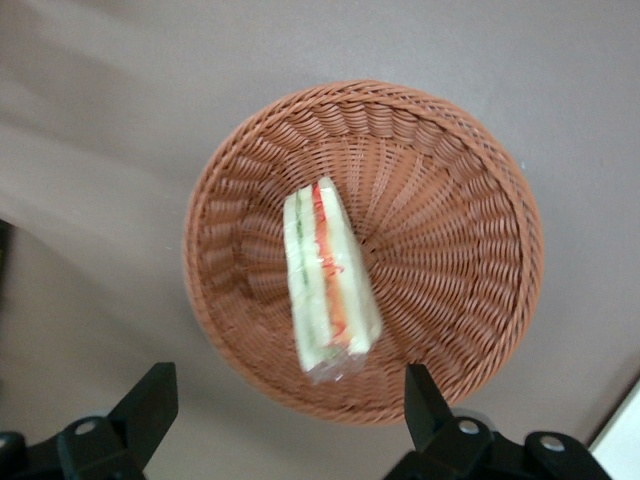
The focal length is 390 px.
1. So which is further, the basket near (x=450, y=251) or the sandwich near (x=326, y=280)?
My answer is the basket.
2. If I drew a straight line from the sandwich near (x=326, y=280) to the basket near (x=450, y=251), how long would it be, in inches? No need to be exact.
Just about 5in.
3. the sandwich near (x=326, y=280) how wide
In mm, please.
Probably around 59mm.
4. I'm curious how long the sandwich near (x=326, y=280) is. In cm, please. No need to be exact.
close to 15cm
